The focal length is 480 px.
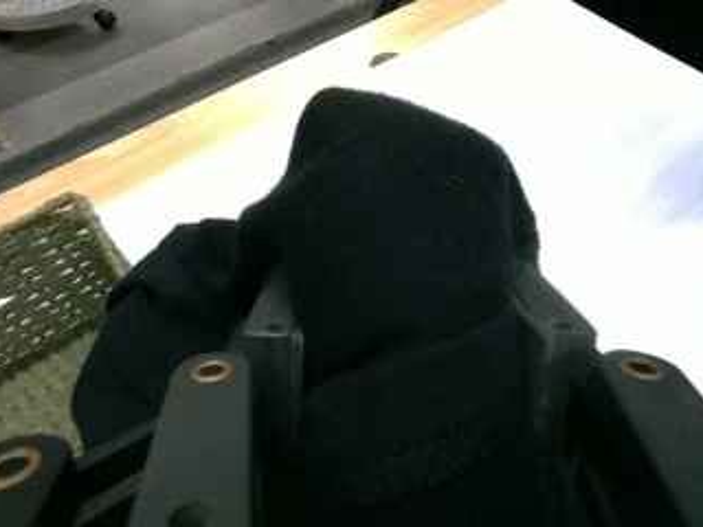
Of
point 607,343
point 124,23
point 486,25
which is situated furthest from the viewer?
point 124,23

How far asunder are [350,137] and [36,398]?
1.144ft

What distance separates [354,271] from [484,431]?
0.034 metres

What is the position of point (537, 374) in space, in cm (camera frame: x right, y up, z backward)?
(3.1, -1.9, -8.0)

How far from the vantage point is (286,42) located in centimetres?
161.4

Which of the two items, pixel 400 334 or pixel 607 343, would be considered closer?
pixel 400 334

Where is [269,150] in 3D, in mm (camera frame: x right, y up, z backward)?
(-81, 112, -470)

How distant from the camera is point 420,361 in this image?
3.12 inches

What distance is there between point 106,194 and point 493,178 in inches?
17.95

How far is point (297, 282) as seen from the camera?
0.088 m

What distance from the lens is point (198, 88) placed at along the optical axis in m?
1.507

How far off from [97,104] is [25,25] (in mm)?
366

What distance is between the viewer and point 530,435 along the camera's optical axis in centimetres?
8.0

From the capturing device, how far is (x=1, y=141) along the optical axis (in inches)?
50.96

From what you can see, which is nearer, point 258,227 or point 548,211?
point 258,227

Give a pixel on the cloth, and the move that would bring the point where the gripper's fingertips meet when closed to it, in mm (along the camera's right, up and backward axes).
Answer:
[400, 207], offset (0, 18, 25)

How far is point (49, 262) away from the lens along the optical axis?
30.7 cm

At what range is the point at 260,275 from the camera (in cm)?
10.9
